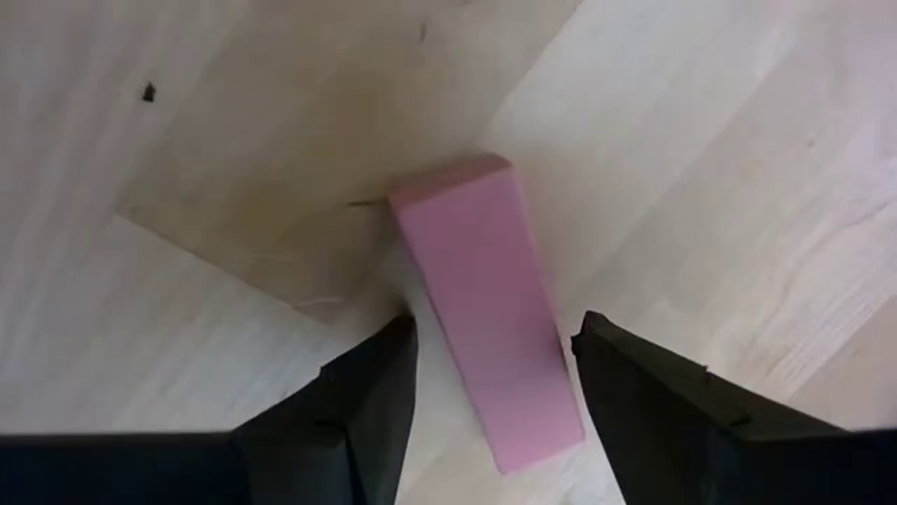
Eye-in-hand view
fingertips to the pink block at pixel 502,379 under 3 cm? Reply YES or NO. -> YES
